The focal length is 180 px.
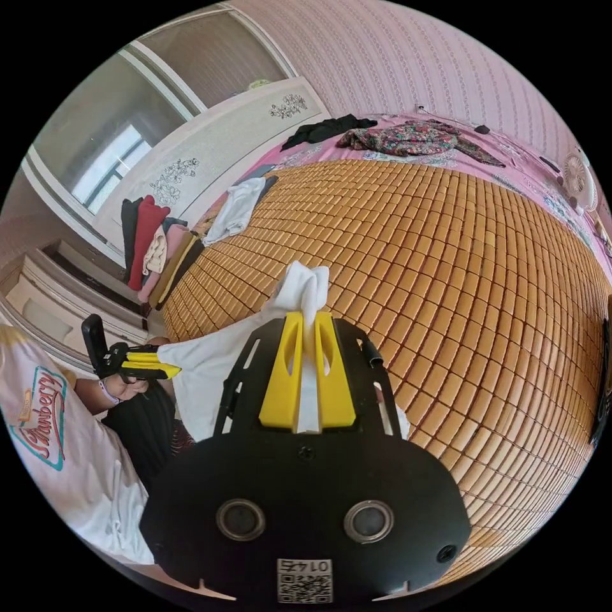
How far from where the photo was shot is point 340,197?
1.234 ft

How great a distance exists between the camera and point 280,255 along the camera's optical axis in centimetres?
36.4

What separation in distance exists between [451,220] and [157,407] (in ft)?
2.478

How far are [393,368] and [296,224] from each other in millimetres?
356

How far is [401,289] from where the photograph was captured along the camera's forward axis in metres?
0.234

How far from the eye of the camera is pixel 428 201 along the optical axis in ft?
0.892

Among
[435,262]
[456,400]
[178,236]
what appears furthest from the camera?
[178,236]

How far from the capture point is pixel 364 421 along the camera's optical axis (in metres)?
0.056

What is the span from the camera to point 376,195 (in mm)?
334

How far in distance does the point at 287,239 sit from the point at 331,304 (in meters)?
0.203

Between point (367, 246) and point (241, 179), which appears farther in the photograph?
point (241, 179)

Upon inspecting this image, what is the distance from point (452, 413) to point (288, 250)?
387 mm

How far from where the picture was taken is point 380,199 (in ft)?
1.061

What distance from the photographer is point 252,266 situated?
387 millimetres

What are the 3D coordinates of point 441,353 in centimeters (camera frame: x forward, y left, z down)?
(17.8, -16.3, 5.0)

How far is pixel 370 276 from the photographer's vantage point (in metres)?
0.263

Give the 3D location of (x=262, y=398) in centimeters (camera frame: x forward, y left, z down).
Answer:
(6.5, 1.8, 3.4)

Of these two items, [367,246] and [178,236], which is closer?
[367,246]

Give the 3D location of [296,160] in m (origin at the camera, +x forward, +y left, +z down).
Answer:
(0.660, 0.049, -0.711)

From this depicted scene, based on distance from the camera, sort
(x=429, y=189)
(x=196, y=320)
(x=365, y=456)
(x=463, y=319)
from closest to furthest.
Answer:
(x=365, y=456) → (x=463, y=319) → (x=429, y=189) → (x=196, y=320)

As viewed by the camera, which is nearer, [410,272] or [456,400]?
[456,400]

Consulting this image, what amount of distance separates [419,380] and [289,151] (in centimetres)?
122.7

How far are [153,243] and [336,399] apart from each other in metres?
0.707
